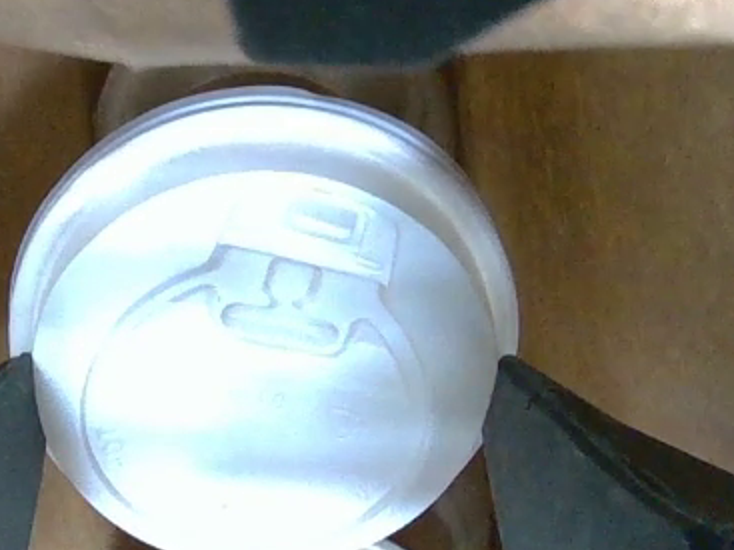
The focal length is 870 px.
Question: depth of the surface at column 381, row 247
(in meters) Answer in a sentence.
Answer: Along the camera's viewing axis, the surface at column 381, row 247 is 0.121 meters out.

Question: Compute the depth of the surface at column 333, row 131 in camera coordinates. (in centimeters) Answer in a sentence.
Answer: The camera is separated from the surface at column 333, row 131 by 12.4 centimeters.

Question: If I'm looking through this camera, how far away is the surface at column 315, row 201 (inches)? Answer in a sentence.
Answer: In this image, the depth of the surface at column 315, row 201 is roughly 4.7 inches.

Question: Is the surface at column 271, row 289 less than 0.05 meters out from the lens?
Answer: no

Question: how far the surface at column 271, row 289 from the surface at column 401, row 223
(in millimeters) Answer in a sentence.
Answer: In the real scene, the surface at column 271, row 289 and the surface at column 401, row 223 are separated by 20 millimeters, point to point.

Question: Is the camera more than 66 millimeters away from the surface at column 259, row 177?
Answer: yes

